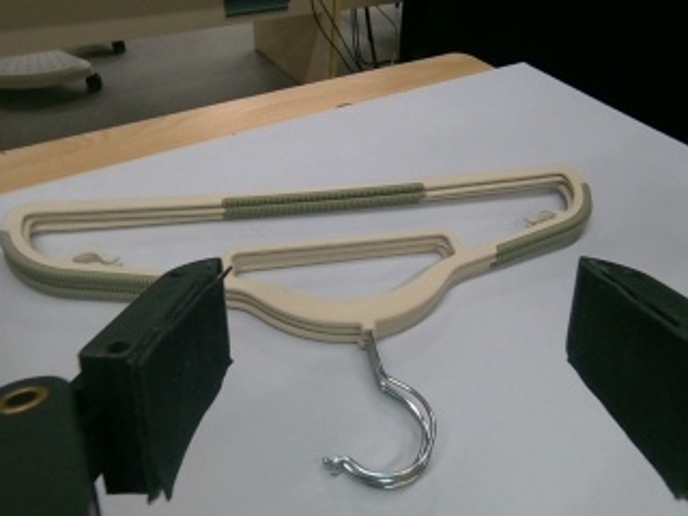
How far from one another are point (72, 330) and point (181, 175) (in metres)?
0.152

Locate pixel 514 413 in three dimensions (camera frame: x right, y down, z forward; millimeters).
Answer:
(90, 82, 242)

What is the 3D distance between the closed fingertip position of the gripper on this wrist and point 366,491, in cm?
13.8

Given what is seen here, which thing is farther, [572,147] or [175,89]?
[175,89]

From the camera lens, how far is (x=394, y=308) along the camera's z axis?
10.92 inches

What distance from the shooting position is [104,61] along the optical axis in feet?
6.069

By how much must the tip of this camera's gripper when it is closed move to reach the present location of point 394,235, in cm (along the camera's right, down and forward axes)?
(2.4, -2.3, 21.2)

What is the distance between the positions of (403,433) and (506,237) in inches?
6.39

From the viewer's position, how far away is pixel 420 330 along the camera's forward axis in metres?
0.278

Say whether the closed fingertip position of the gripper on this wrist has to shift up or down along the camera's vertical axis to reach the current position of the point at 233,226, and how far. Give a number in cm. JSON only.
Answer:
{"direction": "up", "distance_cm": 3.0}

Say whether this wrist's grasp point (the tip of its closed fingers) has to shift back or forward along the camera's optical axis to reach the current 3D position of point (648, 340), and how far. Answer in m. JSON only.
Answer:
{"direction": "back", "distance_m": 0.039}

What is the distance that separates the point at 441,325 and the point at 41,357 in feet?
0.725

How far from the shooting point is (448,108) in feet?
1.581

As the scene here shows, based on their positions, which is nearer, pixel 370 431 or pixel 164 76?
pixel 370 431

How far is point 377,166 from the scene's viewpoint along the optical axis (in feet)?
1.297

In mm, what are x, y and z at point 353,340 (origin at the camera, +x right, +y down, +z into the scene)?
(6, 47, 267)

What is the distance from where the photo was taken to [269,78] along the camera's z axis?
1860mm

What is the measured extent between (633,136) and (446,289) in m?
0.319

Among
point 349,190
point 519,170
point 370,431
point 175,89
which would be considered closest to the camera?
point 370,431

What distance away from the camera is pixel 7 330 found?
10.11 inches

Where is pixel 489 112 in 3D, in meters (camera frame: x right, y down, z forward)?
(0.152, -0.151, 0.483)

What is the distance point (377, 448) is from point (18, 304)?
0.218 meters

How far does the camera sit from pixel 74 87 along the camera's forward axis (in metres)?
1.685

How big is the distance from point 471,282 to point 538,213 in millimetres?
102

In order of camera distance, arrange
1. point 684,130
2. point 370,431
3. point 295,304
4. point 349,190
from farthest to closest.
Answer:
point 684,130 > point 349,190 > point 295,304 > point 370,431

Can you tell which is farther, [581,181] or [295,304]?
[581,181]

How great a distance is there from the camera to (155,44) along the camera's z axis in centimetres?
200.5
